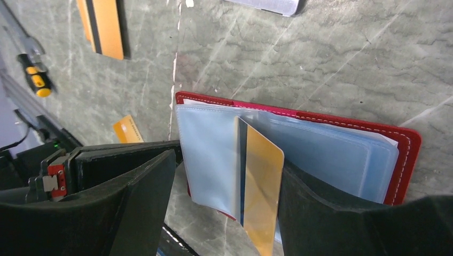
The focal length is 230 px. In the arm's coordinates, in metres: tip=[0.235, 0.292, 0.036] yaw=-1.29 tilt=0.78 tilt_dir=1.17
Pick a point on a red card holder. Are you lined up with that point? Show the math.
Red card holder: at (408, 137)
Going straight down, the gripper lands at: (235, 147)
Offset right in the picture ~ 0.091 m
Offset up in the picture ~ 0.030 m
Picture right, in the arm's axes = (cos(yaw), sin(yaw)) = (cos(-1.29), sin(-1.29)) = (0.277, -0.961)
Picture up, in the arm's axes = (-sin(yaw), cos(yaw)) = (0.961, 0.277)
Move = offset right * picture right + offset up * picture up = 0.091 * (0.277, -0.961) + 0.030 * (0.961, 0.277) = (0.054, -0.079) m
New position = tip + move = (0.235, 0.292) + (0.054, -0.079) = (0.289, 0.213) m
Distance to move = sqrt(0.054**2 + (-0.079)**2) = 0.096 m
Lined up (within 0.02 m)? 0.096 >= 0.02, so no
